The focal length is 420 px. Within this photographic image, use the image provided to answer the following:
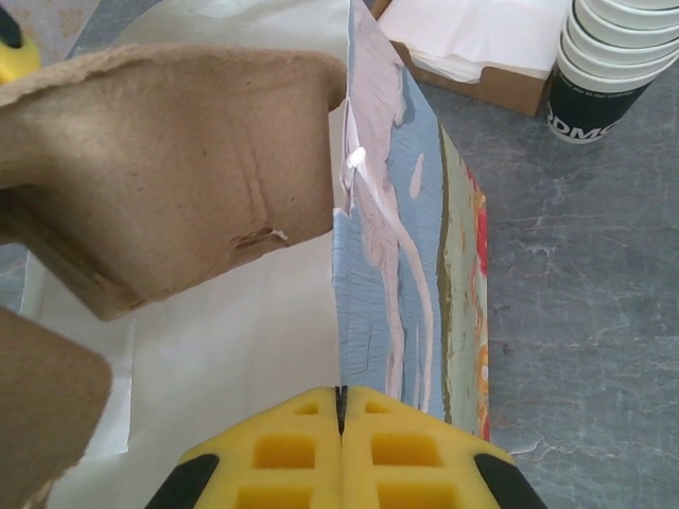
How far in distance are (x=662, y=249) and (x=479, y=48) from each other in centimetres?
26.1

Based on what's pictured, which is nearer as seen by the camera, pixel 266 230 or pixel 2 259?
pixel 266 230

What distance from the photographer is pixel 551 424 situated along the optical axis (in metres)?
0.351

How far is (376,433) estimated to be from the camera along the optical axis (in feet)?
0.231

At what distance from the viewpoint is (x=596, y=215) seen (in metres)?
0.393

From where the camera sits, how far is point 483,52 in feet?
1.374

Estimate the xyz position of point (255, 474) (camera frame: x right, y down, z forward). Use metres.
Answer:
(-0.013, 0.032, 0.059)

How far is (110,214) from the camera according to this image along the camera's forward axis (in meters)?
0.084

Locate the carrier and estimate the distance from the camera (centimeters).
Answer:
[159, 159], 8.5 centimeters

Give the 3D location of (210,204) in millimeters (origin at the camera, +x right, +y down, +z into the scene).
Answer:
(-31, -11, 98)

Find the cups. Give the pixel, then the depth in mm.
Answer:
(610, 64), 302 mm

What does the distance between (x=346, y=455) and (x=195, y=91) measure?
0.244 feet

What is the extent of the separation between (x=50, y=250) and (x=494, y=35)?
0.454 meters

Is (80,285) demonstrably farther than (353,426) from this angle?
Yes

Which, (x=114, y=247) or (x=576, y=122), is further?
(x=576, y=122)

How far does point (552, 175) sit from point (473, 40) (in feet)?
0.531

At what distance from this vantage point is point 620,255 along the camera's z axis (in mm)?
378

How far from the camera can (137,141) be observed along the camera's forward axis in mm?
80

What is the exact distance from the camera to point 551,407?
35.5 centimetres
